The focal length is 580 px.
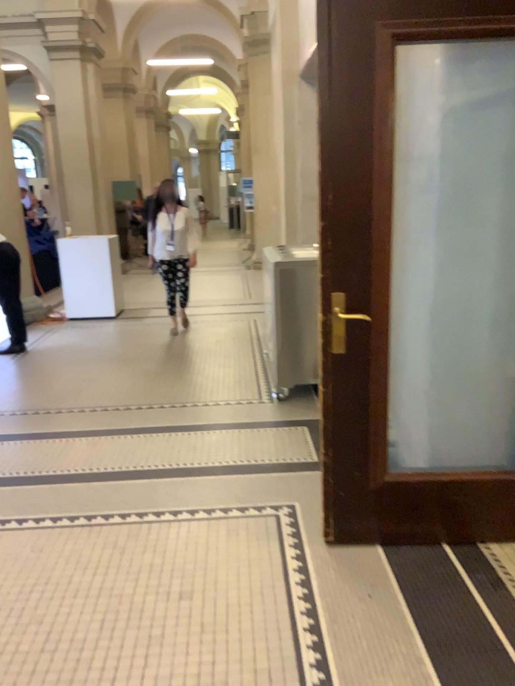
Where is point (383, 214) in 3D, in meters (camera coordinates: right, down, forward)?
(0.46, -0.44, 2.09)

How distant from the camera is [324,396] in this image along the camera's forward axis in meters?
2.32

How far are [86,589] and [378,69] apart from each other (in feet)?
7.09

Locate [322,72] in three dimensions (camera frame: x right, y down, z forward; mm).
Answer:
(236, -949, 2074)

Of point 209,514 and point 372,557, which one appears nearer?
point 372,557

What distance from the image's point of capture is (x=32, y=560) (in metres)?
2.38

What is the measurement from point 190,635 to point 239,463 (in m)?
1.28

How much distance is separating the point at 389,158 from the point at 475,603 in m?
1.62

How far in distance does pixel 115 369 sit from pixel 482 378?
10.7 feet

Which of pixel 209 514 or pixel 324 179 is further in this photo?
pixel 209 514

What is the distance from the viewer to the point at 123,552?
7.90 feet

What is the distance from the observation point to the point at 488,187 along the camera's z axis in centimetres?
231

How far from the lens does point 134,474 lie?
122 inches

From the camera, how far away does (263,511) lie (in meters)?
2.69

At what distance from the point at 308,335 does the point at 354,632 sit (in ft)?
7.60

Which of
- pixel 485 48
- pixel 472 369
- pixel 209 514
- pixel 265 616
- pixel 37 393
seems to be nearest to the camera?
pixel 265 616

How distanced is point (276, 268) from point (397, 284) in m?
1.29

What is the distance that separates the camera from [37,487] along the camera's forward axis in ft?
9.73

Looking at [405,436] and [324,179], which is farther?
[405,436]

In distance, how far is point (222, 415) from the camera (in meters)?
3.87

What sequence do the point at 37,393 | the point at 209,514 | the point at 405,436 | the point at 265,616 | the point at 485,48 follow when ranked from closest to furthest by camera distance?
the point at 265,616, the point at 485,48, the point at 209,514, the point at 405,436, the point at 37,393

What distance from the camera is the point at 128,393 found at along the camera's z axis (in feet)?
14.2

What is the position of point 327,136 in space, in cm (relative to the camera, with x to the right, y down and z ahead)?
(26, -73, 211)
